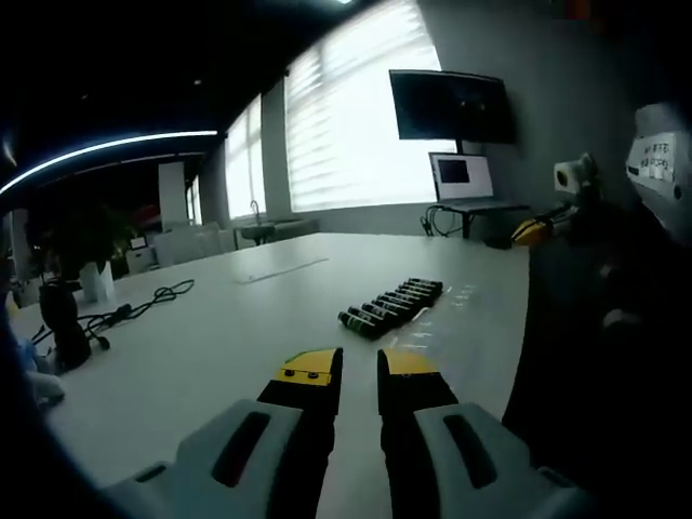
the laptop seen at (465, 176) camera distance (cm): 98
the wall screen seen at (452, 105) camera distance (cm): 85
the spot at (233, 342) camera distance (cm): 33
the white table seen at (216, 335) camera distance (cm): 35
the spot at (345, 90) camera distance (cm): 155
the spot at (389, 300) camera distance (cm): 36
